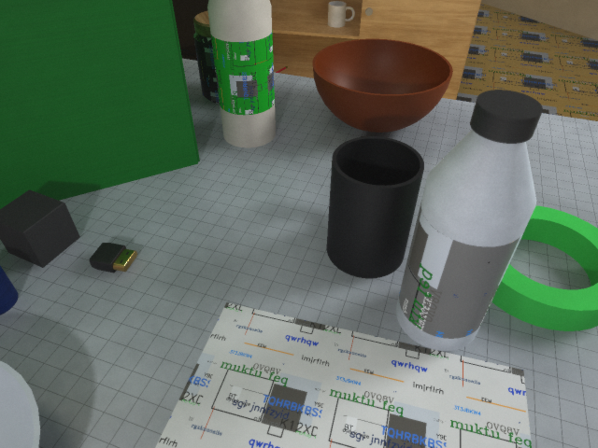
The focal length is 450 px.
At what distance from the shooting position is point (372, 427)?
0.269m

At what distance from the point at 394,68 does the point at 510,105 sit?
37.9 cm

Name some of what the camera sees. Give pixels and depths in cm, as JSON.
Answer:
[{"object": "mug", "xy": [372, 210], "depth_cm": 31.0}, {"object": "bowl", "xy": [380, 77], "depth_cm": 57.3}, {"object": "bottle", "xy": [470, 223], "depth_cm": 23.3}, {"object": "plug", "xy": [112, 258], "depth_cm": 35.7}]

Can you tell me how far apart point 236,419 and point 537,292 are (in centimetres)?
22.1

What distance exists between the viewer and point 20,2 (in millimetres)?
323

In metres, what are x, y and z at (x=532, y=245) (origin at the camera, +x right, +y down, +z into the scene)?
(0.199, 0.018, 0.385)

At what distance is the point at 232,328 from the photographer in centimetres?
32.2

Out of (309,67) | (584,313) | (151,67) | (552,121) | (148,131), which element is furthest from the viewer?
(309,67)

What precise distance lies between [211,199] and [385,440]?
0.261 metres

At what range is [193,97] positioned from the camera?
58.5 centimetres

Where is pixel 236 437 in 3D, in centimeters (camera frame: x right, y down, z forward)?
(-3.6, 12.5, 26.5)

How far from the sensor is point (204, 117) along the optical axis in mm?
547

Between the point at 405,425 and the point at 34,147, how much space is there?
366mm

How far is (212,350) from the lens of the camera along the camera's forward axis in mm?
308

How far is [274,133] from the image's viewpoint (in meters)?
0.509

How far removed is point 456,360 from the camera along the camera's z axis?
303 mm

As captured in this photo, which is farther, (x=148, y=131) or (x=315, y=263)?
(x=148, y=131)

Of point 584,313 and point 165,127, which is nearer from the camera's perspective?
point 584,313
